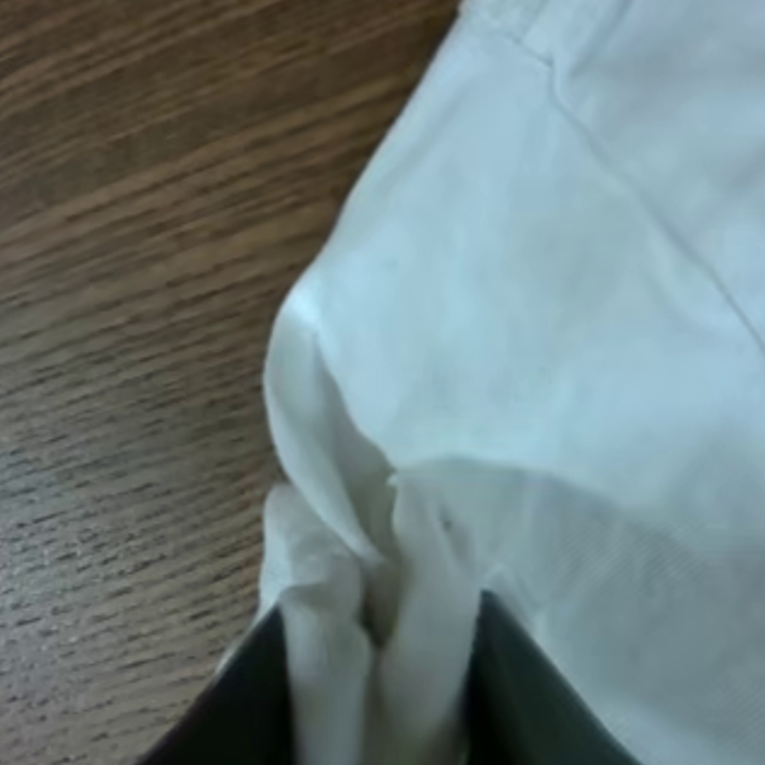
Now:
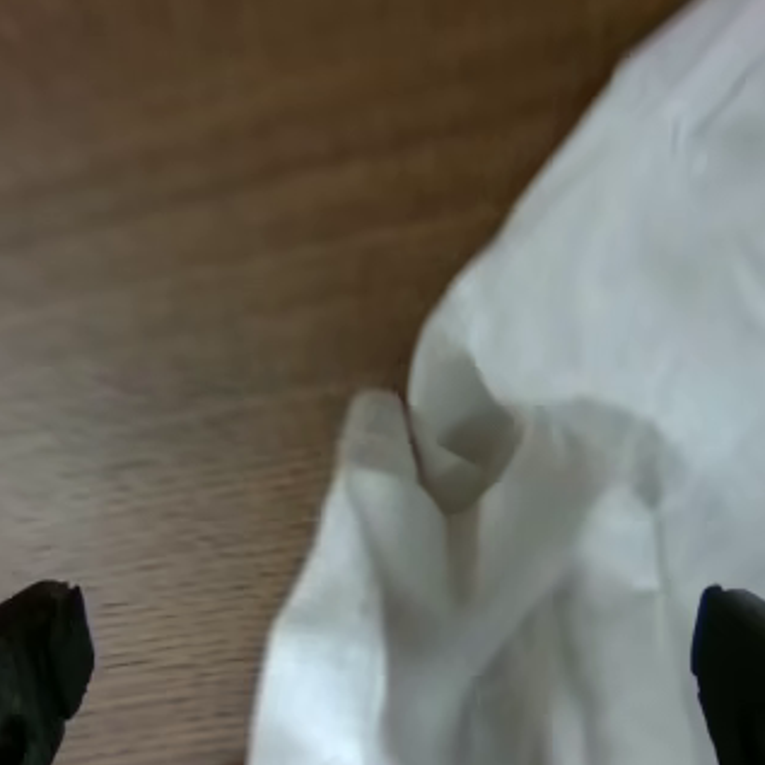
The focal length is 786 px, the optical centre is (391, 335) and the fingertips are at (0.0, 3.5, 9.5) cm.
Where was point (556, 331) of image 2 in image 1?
[417, 357]
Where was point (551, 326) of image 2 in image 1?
[413, 355]
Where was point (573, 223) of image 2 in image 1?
[428, 208]
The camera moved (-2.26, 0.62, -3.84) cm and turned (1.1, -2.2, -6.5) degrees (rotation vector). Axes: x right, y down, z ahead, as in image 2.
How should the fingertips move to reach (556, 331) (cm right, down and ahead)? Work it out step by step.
Match in image 1: (417, 357)
Lens distortion: small
Without the rotation = (417, 357) rotated by (-1.1, 2.2, 6.5) degrees = (444, 377)
Parallax in x = 444 - 556 = -112 px
Pixels from centre = 444 - 391 = 53 px
Depth = (focal length * move right - pixels from centre * move ahead) / parallax = (786 * (-2.26) - 53 * (-3.84)) / (-112) = (-1776.36 - (-203.52)) / (-112) = -1572.84 / (-112) = 14.0 cm
Right of the camera = (x - centre x) * depth / focal length = (556 - 391) * 14.0 / 786 = 2.9 cm
Down from the camera = (y - centre y) * depth / focal length = (331 - 335) * 14.0 / 786 = -0.1 cm
Offset = (right, down, depth) - fingertips = (2.9, -0.1, 14.0) - (0.0, 3.5, 9.5) = (2.9, -3.6, 4.5) cm
Is that point where the fingertips would close? no
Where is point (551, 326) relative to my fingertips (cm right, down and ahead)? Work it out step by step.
Match in image 1: (413, 355)
Lens distortion: small
Without the rotation = (413, 355) rotated by (-1.1, 2.2, 6.5) degrees = (440, 374)
Parallax in x = 440 - 551 = -111 px
Pixels from centre = 440 - 391 = 49 px
Depth = (focal length * move right - pixels from centre * move ahead) / parallax = (786 * (-2.26) - 49 * (-3.84)) / (-111) = (-1776.36 - (-188.16)) / (-111) = -1588.2 / (-111) = 14.3 cm
Right of the camera = (x - centre x) * depth / focal length = (551 - 391) * 14.3 / 786 = 2.9 cm
Down from the camera = (y - centre y) * depth / focal length = (326 - 335) * 14.3 / 786 = -0.2 cm
Offset = (right, down, depth) - fingertips = (2.9, -0.2, 14.3) - (0.0, 3.5, 9.5) = (2.9, -3.7, 4.8) cm
Is that point where the fingertips would close? no
